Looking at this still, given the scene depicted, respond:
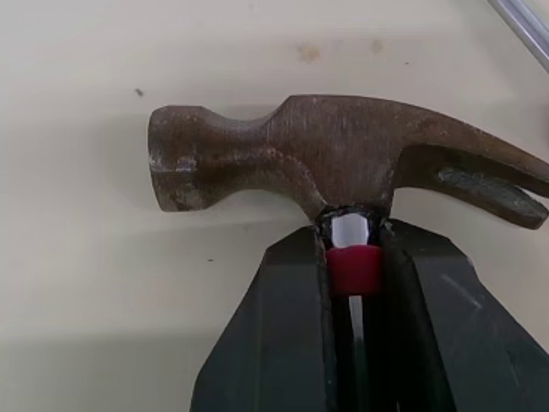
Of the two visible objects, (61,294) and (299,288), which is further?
(61,294)

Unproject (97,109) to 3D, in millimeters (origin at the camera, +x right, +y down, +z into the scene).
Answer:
(-38, -21, 128)

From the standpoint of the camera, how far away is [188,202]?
0.108 meters

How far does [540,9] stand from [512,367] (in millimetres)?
106

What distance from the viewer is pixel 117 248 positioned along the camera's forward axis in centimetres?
11.3

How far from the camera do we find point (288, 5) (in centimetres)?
14.2

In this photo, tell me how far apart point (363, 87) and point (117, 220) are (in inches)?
2.34

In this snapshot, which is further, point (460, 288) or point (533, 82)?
point (533, 82)

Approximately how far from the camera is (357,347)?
86 mm

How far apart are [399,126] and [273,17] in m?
0.058

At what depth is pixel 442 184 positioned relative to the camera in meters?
0.103

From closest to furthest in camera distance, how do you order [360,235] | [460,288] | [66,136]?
[460,288]
[360,235]
[66,136]

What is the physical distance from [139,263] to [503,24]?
99 millimetres

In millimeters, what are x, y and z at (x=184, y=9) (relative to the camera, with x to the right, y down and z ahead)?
(-22, -48, 143)

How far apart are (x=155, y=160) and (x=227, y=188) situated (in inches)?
0.52

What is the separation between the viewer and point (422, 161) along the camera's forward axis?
0.328 feet

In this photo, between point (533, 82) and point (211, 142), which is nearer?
point (211, 142)

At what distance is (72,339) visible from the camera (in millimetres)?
105

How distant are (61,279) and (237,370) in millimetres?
56

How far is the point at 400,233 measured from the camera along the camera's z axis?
9.1 cm

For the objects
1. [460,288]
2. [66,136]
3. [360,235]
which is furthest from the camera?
[66,136]

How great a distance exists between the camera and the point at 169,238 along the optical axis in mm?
113

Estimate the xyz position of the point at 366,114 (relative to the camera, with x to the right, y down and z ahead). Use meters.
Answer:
(0.016, -0.016, 0.099)
